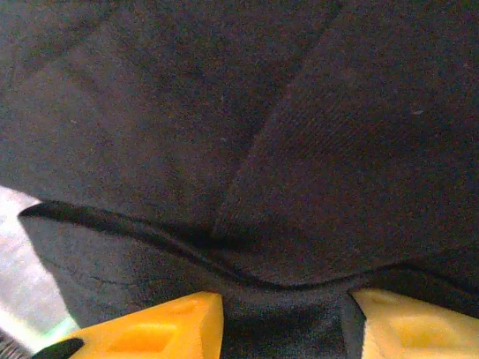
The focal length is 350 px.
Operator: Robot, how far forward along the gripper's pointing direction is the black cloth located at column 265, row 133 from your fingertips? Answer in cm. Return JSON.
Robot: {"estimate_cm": 0.6}
